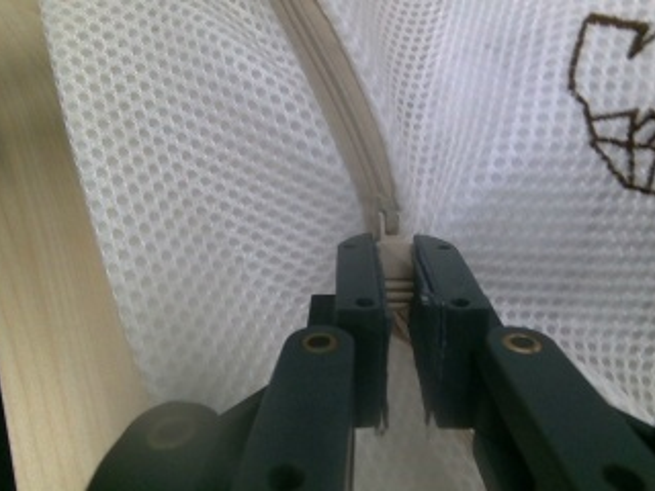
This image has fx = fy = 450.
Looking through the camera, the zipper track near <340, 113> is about 115 mm away.
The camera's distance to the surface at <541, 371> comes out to 61 mm.
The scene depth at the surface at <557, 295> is 124 mm.
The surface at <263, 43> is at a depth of 119 mm.
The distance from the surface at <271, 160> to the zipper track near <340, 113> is 22 mm.
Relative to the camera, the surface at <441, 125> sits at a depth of 144 mm.
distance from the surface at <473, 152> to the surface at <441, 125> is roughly 16 mm
